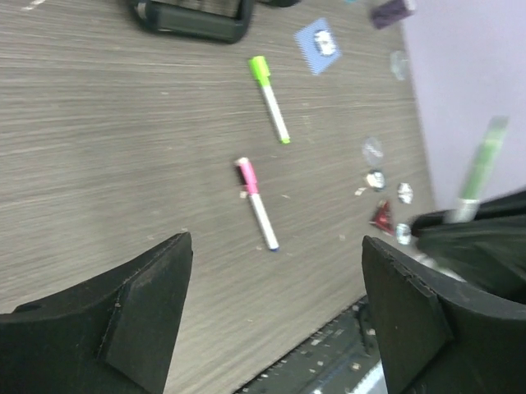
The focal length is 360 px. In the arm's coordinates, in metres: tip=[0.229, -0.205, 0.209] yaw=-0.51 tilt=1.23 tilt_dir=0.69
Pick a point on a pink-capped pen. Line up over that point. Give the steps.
Pink-capped pen: at (244, 164)
Spot straight below the gripper: (107, 256)
Offset right in the image ≈ 0.126 m
Offset up in the image ≈ 0.100 m
Image right, in the arm's axes = (cos(yaw), sin(yaw)) = (cos(-0.51), sin(-0.51)) = (0.873, -0.488)
Image up, in the arm's axes = (-sin(yaw), cos(yaw)) = (0.488, 0.873)
Move = offset right · image right + offset up · image up = 0.126 · (0.873, -0.488) + 0.100 · (0.488, 0.873) = (0.159, 0.026) m
Goal = tip + move = (0.229, -0.205) + (0.159, 0.026) = (0.388, -0.179) m
Distance to move = √(0.159² + 0.026²) = 0.161 m
Lined up already (within 0.02 m)? 0.161 ≥ 0.02, so no
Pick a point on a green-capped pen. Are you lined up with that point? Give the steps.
Green-capped pen: at (259, 65)
Spot straight below the gripper: (107, 256)
Offset right in the image ≈ 0.142 m
Offset up in the image ≈ 0.224 m
Image right, in the arm's axes = (cos(yaw), sin(yaw)) = (cos(-0.51), sin(-0.51)) = (0.873, -0.488)
Image up, in the arm's axes = (-sin(yaw), cos(yaw)) = (0.488, 0.873)
Move = offset right · image right + offset up · image up = 0.142 · (0.873, -0.488) + 0.224 · (0.488, 0.873) = (0.233, 0.126) m
Goal = tip + move = (0.229, -0.205) + (0.233, 0.126) = (0.462, -0.079) m
Distance to move = √(0.233² + 0.126²) = 0.265 m
Lined up (within 0.02 m)? 0.265 ≥ 0.02, so no
